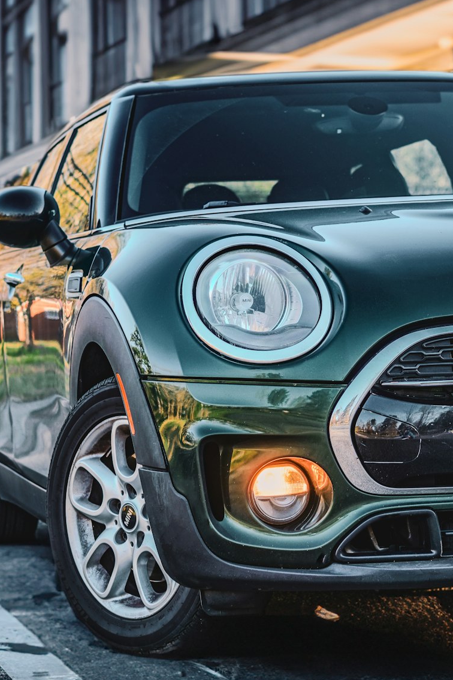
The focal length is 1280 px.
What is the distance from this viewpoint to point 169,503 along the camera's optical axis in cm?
296

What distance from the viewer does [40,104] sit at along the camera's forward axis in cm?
3132

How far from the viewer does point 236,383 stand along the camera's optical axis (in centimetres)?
286

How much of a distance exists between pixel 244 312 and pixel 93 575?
979 millimetres

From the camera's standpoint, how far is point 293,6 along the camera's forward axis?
58.8 feet

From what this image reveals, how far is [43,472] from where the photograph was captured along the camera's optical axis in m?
4.06

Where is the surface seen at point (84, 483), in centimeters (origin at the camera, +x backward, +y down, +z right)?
(-357, 40, -40)

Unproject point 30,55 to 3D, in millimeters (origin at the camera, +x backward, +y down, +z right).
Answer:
(-33476, -7396, -5096)

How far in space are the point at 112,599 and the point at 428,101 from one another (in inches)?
81.5

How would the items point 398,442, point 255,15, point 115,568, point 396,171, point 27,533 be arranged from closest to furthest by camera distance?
point 398,442 → point 115,568 → point 396,171 → point 27,533 → point 255,15

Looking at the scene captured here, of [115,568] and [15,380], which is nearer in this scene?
[115,568]

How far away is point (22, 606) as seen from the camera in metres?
4.00

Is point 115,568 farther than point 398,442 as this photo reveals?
Yes

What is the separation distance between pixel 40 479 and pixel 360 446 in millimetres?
1591

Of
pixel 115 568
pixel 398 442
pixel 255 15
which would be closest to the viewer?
pixel 398 442

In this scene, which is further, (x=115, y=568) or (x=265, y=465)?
(x=115, y=568)

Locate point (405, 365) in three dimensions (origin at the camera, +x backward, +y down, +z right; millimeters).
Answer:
(-2808, 55, 392)

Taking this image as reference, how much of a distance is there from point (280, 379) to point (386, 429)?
0.84 ft

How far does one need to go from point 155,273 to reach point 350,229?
49 cm

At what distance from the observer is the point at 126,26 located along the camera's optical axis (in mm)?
25834

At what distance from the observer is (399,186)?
4.03 meters

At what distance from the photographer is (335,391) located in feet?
9.23

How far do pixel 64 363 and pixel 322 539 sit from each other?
123cm
